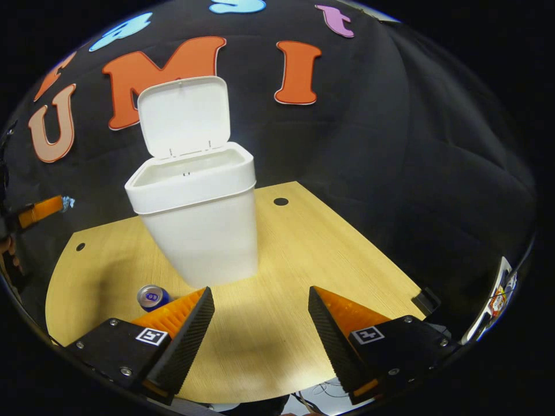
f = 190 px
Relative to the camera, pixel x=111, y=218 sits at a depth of 53 cm.
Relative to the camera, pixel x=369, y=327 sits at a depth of 7 cm.
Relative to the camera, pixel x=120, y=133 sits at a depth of 35 cm.
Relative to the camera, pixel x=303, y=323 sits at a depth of 28 cm.
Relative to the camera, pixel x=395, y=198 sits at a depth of 66 cm.
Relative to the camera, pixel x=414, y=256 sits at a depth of 67 cm.
